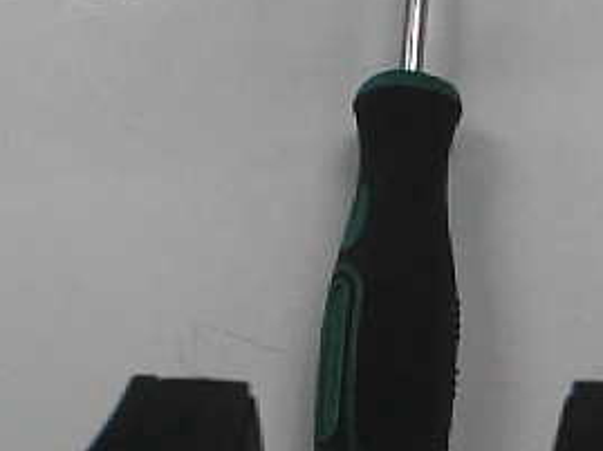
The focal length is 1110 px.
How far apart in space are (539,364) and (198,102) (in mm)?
113

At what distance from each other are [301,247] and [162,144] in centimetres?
4.8

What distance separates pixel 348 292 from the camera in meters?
0.241

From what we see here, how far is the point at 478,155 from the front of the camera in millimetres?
277

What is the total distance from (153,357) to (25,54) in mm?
94

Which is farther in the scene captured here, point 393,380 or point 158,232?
point 158,232

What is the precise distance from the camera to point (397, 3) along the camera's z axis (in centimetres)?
29.4

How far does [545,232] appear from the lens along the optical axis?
0.268m

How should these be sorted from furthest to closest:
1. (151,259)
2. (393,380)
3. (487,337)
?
(151,259)
(487,337)
(393,380)

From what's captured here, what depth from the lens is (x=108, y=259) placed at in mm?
291

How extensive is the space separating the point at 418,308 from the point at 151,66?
0.367 feet

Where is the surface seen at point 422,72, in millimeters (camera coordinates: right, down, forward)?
(28, -36, 260)

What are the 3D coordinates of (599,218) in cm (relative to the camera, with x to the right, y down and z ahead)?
(7.2, -0.2, 26.6)

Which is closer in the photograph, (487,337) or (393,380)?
(393,380)

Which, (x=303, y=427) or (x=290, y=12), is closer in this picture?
(x=303, y=427)

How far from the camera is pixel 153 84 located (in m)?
0.302

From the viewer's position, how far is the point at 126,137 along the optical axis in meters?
0.299

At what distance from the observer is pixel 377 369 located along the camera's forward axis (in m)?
0.231

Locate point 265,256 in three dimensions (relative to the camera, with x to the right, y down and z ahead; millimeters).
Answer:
(-9, 8, 282)

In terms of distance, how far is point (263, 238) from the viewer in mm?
284

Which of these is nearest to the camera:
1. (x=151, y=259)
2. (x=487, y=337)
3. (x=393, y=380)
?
(x=393, y=380)

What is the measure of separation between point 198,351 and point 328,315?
4.7 centimetres
